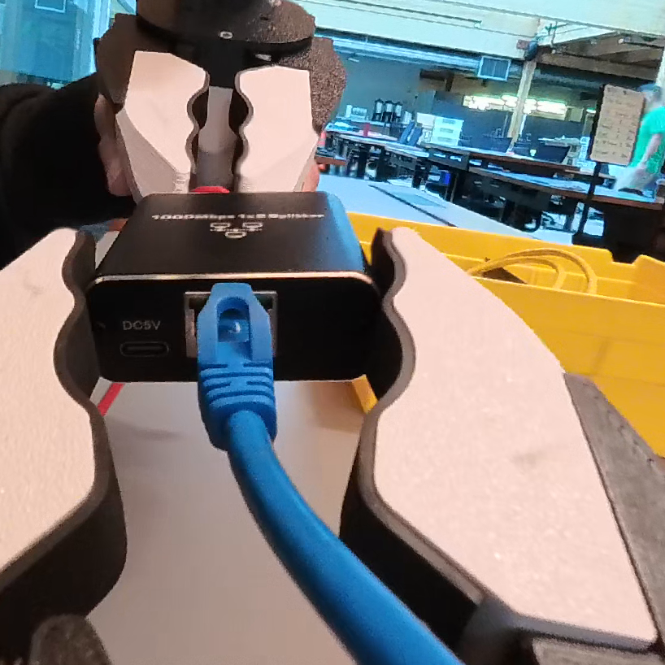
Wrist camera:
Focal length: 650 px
- is the yellow bin near [636, 342] closer than 20cm to the camera
Format: JSON
- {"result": false}
- How far back from the lens is the surface at [153, 553] in cm? Format: JSON
- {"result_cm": 26.2}
- I'd like to know the distance between the yellow bin near [636, 342] and the surface at [445, 302]. I need it in cm. Format: JSON
- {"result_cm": 35.1}
- If I'm looking through this camera, how far away is the surface at [67, 168] in cm? Format: JSON
- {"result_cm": 31.6}
- distance camera the surface at [162, 263]
I need it in cm. Format: JSON
- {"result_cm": 11.3}
- How far is the surface at [445, 302] from me, looking through this camera in cm? Format: JSON
- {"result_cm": 10.9}
- From where this photo was taken, how far away is the surface at [5, 571] in cm? Format: JSON
- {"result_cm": 6.3}
